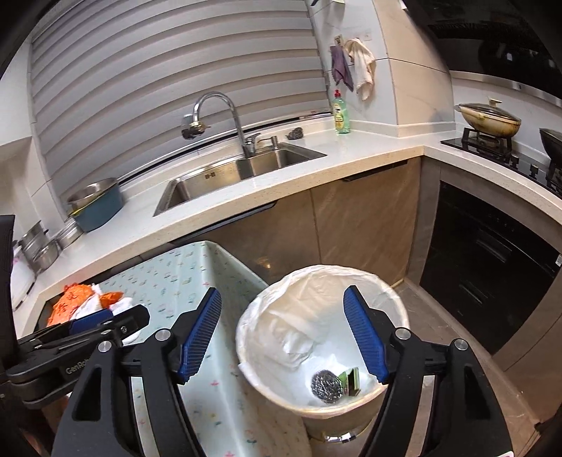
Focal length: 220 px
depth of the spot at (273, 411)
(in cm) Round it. Measured from the camera, the spot at (273, 411) is 27 centimeters away.
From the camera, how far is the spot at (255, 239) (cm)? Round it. In camera coordinates, the spot at (255, 239) has a depth of 61 centimeters.
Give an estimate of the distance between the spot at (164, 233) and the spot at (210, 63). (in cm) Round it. A straight line from the spot at (164, 233) to the spot at (210, 63) would be 87 centimeters long.
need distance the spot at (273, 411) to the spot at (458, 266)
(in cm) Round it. As the crow flies, the spot at (273, 411) to the spot at (458, 266) is 88 centimeters.
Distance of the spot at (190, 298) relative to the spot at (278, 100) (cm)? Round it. Between the spot at (278, 100) and the spot at (190, 298), the distance is 104 centimeters.
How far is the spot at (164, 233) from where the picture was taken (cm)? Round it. Along the camera's viewing axis, the spot at (164, 233) is 49 centimeters out.
